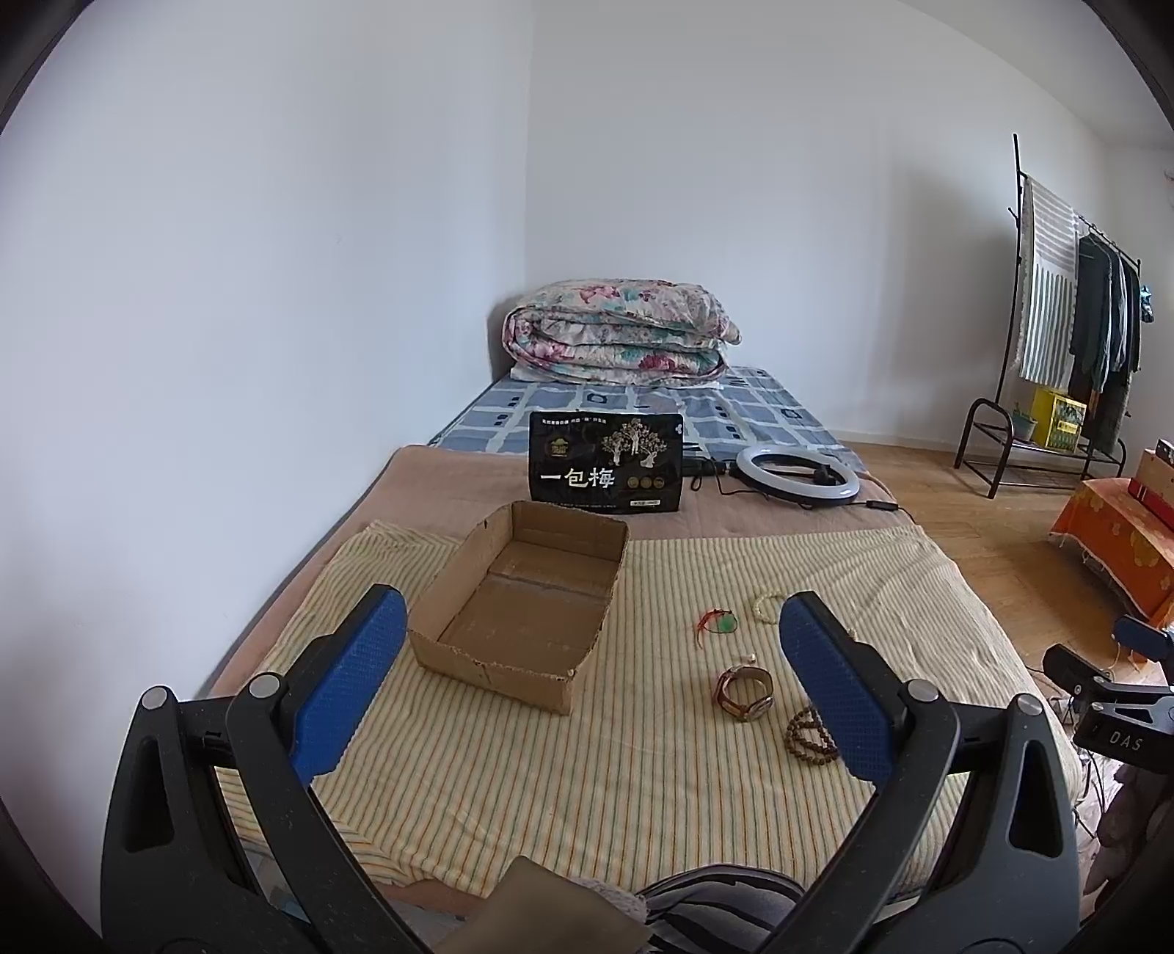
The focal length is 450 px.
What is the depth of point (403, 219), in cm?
73.3
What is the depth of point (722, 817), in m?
0.268
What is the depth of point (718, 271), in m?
1.693
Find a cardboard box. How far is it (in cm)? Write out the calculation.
Pixel: (511, 617)
Endpoints: (443, 567), (602, 621)
Apparent span = √((602 − 443)² + (621 − 567)²) = 168 px
Physical span ≈ 18.4 cm
Distance from the camera = focal length × physical span ÷ apparent span = 450 × 18.4 ÷ 168 = 49.3 cm
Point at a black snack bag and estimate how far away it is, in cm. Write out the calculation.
Pixel: (588, 461)
Endpoints: (529, 459), (681, 464)
Apparent span = √((681 − 529)² + (464 − 459)²) = 152 px
Physical span ≈ 23.2 cm
Distance from the camera = focal length × physical span ÷ apparent span = 450 × 23.2 ÷ 152 = 68.7 cm
